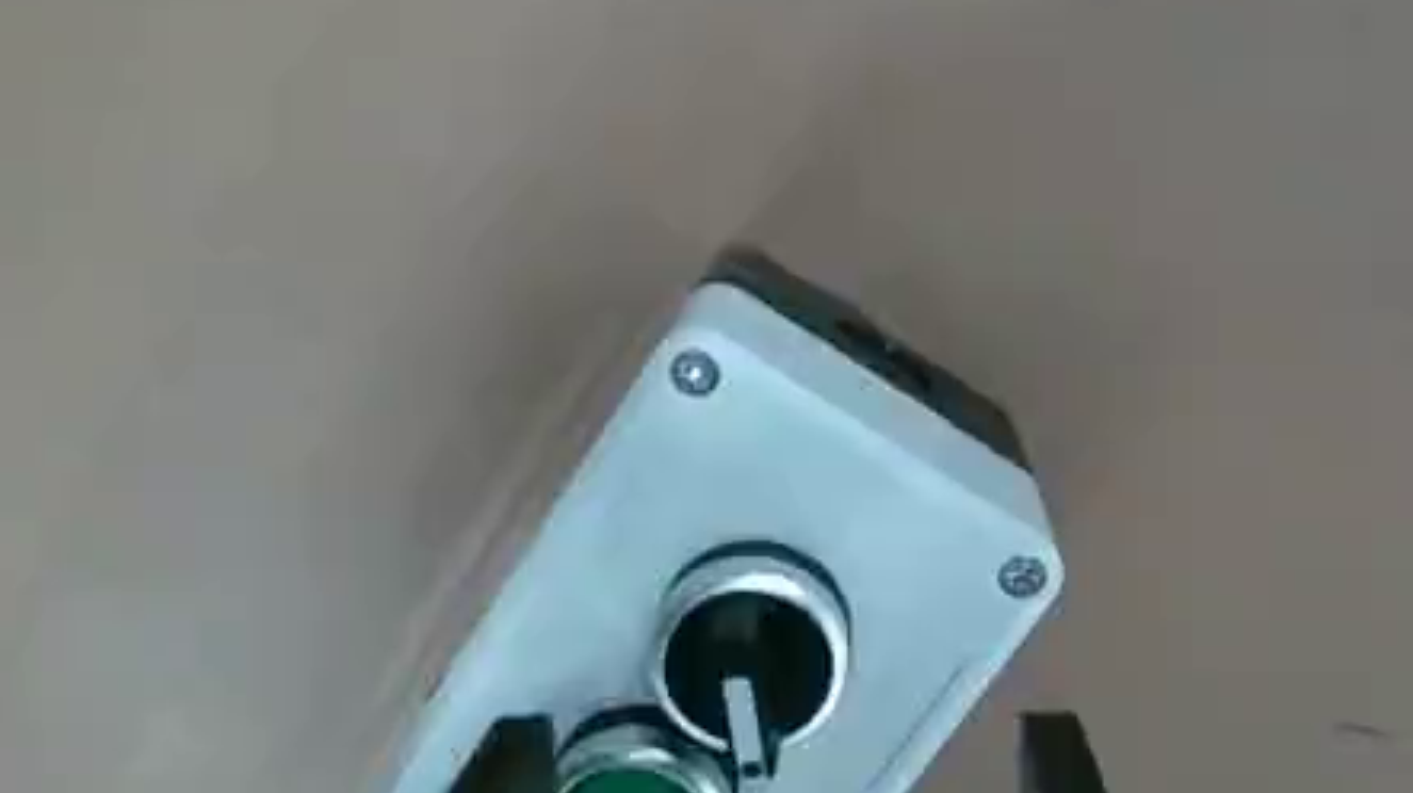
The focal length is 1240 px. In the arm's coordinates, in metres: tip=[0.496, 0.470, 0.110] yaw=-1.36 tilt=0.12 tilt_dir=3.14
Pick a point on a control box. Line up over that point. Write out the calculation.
Control box: at (791, 561)
Spot straight below the gripper: (808, 667)
Gap right in the picture ≈ -0.002 m
Gap up in the picture ≈ 0.014 m
Picture right, in the arm's axes = (cos(yaw), sin(yaw)) = (cos(-1.36), sin(-1.36)) = (0.209, -0.978)
Picture up, in the arm's axes = (-sin(yaw), cos(yaw)) = (0.978, 0.209)
Move = gap right · picture right + gap up · picture up = -0.002 · (0.209, -0.978) + 0.014 · (0.978, 0.209) = (0.013, 0.005) m
New position = tip + move = (0.496, 0.470) + (0.013, 0.005) = (0.509, 0.475) m
Distance to move = √(0.013² + 0.005²) = 0.014 m
Lined up to begin with (within 0.02 m)? 0.014 < 0.02, so yes
